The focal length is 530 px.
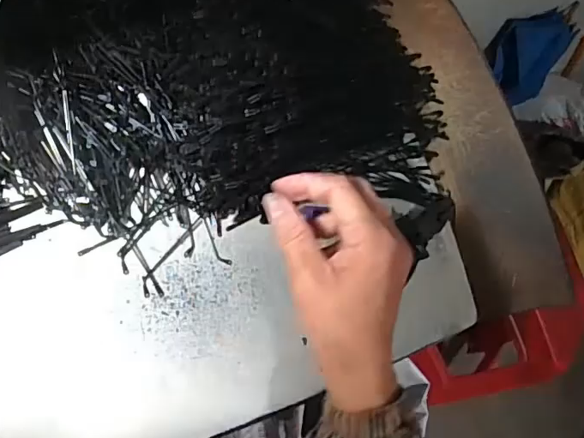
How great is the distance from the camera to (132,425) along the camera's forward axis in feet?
0.938

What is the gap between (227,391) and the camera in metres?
0.331

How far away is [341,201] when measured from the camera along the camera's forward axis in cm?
30.8

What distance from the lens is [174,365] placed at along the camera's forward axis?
1.038 ft

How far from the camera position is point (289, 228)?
324 millimetres

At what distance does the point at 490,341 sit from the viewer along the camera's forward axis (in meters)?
1.625

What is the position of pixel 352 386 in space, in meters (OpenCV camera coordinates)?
(0.038, 0.091, 0.291)

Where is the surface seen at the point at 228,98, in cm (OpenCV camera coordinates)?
(-3.9, -8.3, 36.0)

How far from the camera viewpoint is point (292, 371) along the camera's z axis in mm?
359

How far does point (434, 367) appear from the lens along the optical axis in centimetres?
135.2

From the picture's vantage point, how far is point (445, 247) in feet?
1.664
